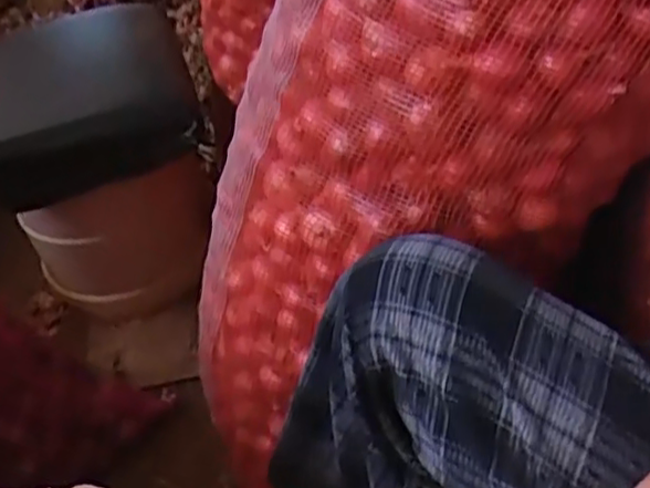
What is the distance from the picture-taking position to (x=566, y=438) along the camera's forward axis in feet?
1.44

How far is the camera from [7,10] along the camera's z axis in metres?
1.66

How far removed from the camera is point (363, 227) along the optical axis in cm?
62.6

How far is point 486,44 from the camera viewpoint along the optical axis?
53.1 cm

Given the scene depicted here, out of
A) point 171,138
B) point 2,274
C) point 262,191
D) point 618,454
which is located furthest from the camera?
point 2,274

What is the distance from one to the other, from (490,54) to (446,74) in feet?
0.12

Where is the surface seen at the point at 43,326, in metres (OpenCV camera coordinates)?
(-0.488, 0.144, 1.301)

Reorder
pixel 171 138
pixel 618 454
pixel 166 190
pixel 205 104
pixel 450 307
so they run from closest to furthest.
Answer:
pixel 618 454, pixel 450 307, pixel 171 138, pixel 166 190, pixel 205 104

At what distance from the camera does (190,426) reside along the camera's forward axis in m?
1.06

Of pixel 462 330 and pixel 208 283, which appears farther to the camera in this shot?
pixel 208 283

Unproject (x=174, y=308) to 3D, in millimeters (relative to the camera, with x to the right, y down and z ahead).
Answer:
(-275, 117, 1357)

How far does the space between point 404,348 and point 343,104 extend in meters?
0.21

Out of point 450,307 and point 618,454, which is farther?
point 450,307

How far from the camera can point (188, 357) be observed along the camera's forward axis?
1.24 m

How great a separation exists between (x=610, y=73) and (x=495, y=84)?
0.08 metres

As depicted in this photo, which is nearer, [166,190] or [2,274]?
[166,190]

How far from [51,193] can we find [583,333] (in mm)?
820

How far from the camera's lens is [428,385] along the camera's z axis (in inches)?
18.74

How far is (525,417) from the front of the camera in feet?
1.46

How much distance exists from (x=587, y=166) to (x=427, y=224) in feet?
0.44

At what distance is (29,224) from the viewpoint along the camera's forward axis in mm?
1145

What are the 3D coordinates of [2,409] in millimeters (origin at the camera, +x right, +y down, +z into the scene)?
(-363, 187, 844)

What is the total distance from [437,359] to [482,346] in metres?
0.03
